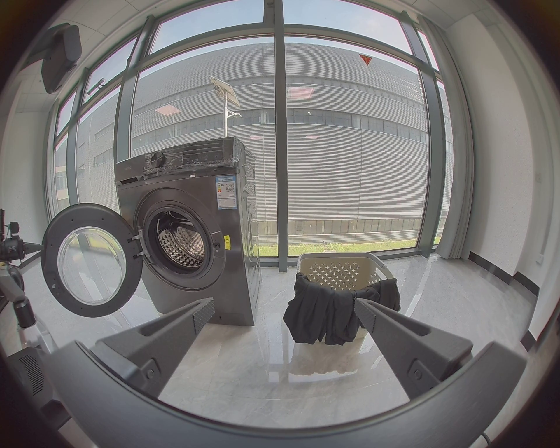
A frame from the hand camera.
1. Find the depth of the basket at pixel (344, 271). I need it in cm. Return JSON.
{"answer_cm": 71.1}
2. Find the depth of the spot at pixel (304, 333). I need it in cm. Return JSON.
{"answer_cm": 45.6}
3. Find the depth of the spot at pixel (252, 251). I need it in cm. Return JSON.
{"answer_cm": 70.4}
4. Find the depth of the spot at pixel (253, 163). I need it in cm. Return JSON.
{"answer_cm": 75.3}
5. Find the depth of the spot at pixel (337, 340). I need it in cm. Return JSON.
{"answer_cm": 48.5}
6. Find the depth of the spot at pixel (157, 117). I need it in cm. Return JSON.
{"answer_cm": 91.5}
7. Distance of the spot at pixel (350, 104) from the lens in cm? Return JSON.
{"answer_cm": 92.0}
